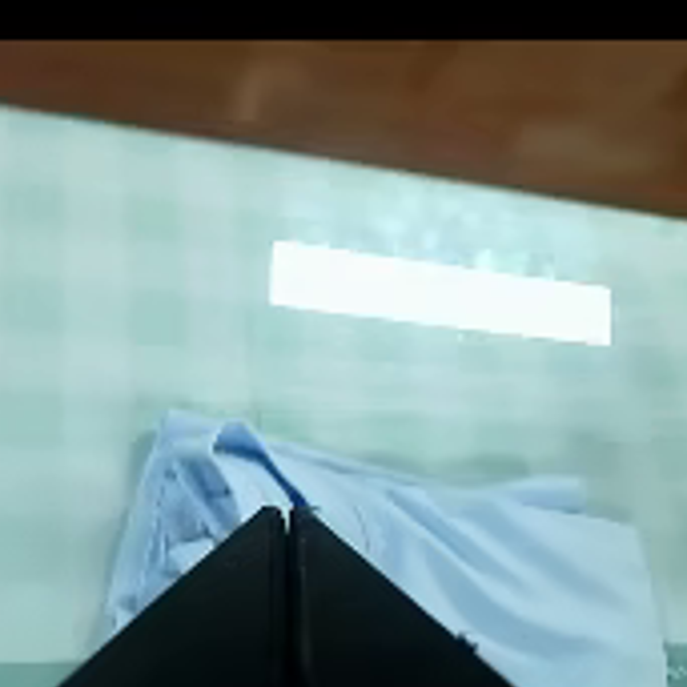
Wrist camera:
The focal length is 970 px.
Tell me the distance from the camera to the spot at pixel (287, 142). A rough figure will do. 29 in
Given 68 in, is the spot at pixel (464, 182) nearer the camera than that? yes
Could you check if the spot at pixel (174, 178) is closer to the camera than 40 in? yes
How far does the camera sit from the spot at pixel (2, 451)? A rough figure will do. 20 in
